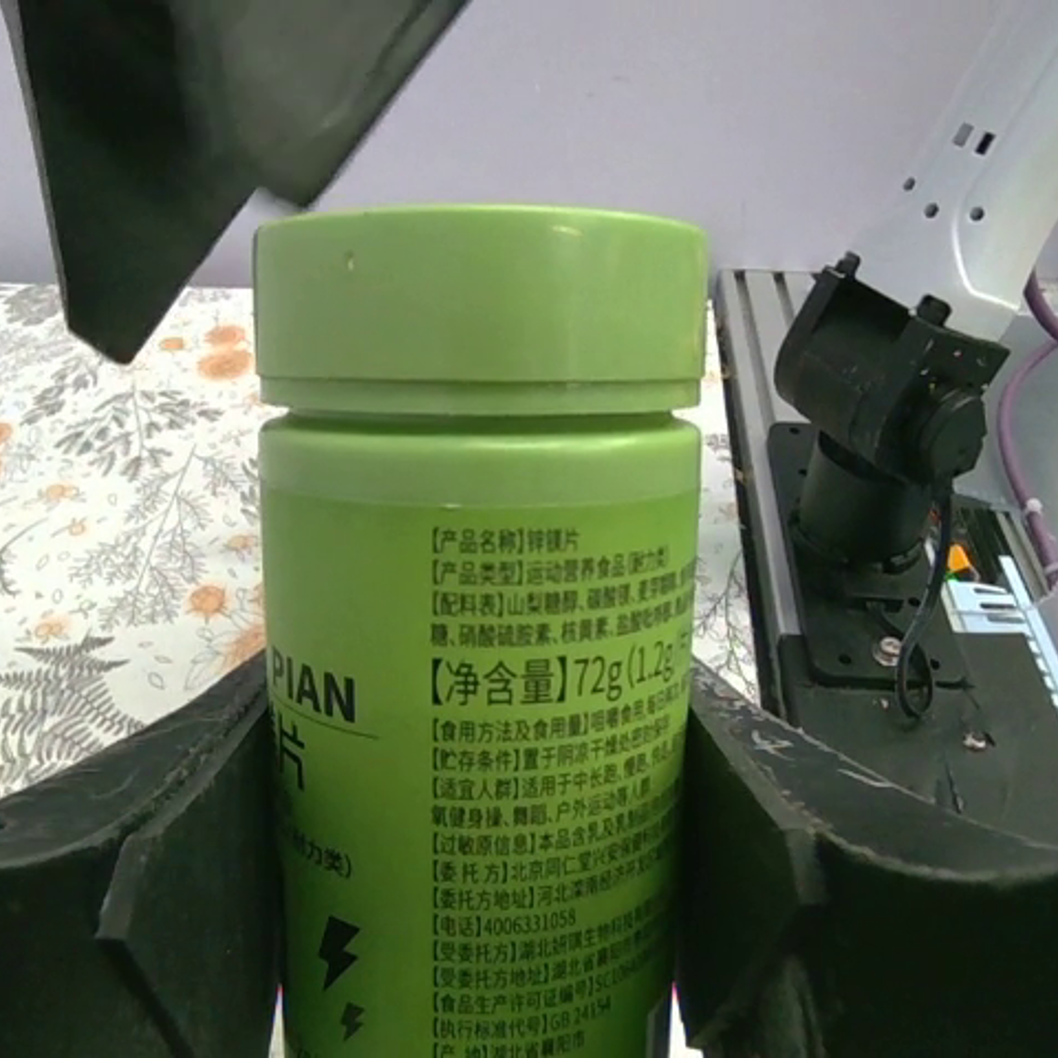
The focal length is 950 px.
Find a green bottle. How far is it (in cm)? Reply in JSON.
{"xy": [479, 662], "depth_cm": 9.0}
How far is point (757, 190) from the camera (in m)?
0.706
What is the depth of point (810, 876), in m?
0.072
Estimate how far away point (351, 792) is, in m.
0.096
